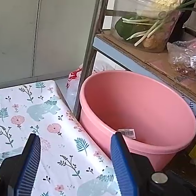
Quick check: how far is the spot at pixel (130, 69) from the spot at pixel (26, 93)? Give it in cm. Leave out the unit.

32.2

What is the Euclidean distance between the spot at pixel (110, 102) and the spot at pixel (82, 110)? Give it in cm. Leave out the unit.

15.0

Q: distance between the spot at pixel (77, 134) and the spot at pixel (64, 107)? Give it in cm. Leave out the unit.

6.2

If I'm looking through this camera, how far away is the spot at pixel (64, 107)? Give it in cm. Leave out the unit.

36.6

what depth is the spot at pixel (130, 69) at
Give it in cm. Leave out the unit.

59.5

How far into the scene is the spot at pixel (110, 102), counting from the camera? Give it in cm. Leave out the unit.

48.4

